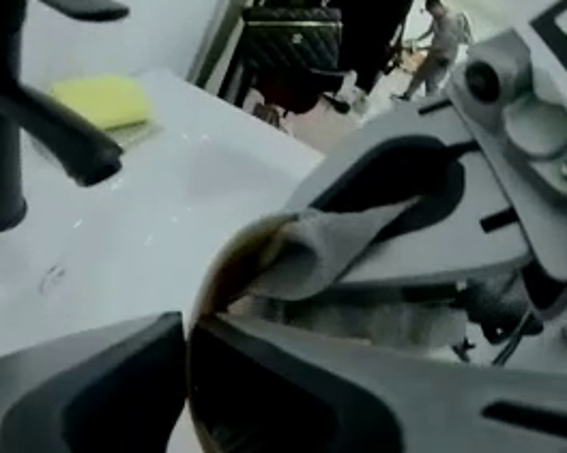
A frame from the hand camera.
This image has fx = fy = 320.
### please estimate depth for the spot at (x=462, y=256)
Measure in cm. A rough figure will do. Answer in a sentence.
Relative to the camera, the spot at (x=462, y=256) sits at a depth of 12 cm.

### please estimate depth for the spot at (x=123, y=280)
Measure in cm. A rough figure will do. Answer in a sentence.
Relative to the camera, the spot at (x=123, y=280) sits at a depth of 24 cm.

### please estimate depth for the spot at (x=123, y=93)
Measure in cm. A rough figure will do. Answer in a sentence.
Relative to the camera, the spot at (x=123, y=93) sits at a depth of 28 cm.

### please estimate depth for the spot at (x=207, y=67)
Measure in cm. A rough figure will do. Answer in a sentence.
Relative to the camera, the spot at (x=207, y=67) sits at a depth of 59 cm.

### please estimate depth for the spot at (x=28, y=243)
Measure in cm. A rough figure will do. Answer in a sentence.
Relative to the camera, the spot at (x=28, y=243) sits at a depth of 19 cm.

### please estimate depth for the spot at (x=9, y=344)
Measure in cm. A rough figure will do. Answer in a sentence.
Relative to the camera, the spot at (x=9, y=344) sits at a depth of 16 cm.

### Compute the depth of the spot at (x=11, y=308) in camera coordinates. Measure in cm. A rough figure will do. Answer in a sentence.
In camera coordinates, the spot at (x=11, y=308) has a depth of 17 cm.

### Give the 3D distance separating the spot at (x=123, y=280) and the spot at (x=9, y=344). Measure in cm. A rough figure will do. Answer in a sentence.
The real-world distance between the spot at (x=123, y=280) and the spot at (x=9, y=344) is approximately 10 cm.

